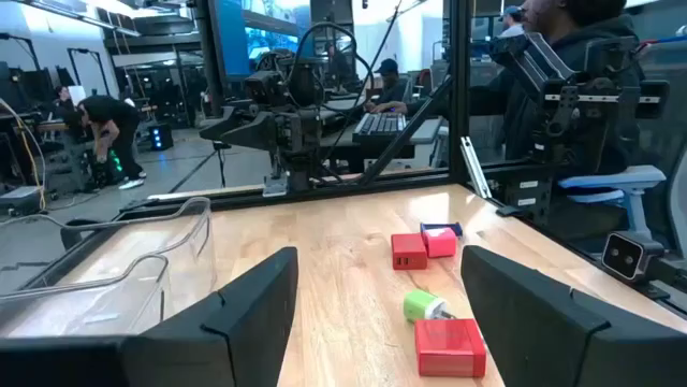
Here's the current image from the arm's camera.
How far away does the surface at [26, 229] sit from the point where this was shot? Roughly 3.057 m
How far from the camera would you say the surface at [198, 18] is? Roughly 1.030 m
Say the depth of the surface at [22, 267]. Roughly 2.353 m
Along the optical axis, what's the offset from the surface at [272, 343] to the surface at [375, 184]? Roughly 0.695 m
Camera-to-surface at [186, 282] range? Roughly 0.386 m
The surface at [324, 315] — depth? Roughly 0.385 m
